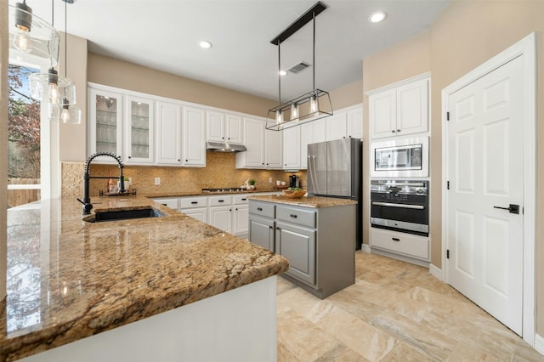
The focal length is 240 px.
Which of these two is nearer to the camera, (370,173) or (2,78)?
(2,78)

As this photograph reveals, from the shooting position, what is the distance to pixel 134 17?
8.77ft

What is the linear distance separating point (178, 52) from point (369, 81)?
2.85 m

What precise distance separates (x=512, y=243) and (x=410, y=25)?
2604 mm

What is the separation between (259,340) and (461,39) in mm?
3137

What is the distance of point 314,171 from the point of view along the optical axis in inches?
166

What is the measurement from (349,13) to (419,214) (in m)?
2.51

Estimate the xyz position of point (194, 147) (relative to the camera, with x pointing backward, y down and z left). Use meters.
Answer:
(-4.07, -0.58, 1.34)

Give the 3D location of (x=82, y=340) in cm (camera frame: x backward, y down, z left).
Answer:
(-43, 29, 35)

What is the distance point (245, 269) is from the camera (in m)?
0.61

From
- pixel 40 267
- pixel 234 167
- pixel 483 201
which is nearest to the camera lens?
pixel 40 267

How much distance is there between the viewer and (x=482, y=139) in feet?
6.70

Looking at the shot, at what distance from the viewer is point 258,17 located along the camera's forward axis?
2.69m

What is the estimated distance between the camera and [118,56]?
3.51 m

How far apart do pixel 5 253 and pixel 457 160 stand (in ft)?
10.1

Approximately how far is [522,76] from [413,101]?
137 cm

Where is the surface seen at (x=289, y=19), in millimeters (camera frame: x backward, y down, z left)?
(-2717, -1859, -201)

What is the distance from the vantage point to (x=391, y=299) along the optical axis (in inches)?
85.7

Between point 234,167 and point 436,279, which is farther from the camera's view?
point 234,167

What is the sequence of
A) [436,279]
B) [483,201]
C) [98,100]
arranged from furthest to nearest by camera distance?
1. [98,100]
2. [436,279]
3. [483,201]

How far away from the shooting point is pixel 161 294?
479 millimetres

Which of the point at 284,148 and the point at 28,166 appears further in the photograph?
the point at 284,148

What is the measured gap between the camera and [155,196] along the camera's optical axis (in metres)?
3.52
